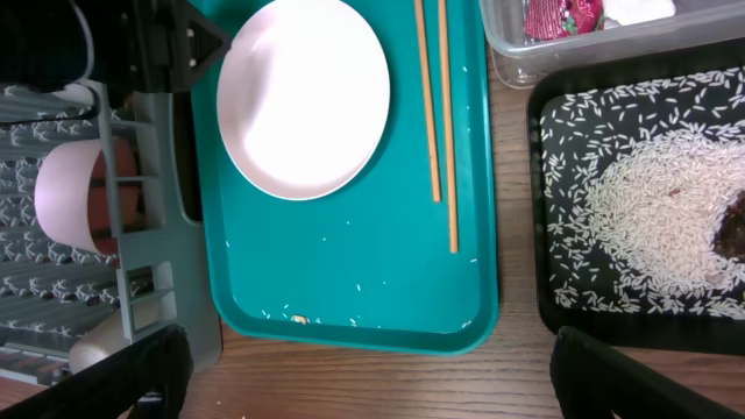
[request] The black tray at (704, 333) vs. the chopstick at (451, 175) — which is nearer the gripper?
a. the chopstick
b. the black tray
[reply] a
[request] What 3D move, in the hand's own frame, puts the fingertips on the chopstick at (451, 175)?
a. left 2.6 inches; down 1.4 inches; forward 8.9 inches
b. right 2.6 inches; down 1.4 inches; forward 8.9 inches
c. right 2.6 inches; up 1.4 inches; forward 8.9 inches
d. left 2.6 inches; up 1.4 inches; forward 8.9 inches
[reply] b
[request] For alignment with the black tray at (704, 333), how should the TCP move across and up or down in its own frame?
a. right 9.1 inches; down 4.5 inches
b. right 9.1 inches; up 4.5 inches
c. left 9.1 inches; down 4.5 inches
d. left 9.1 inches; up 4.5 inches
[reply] a
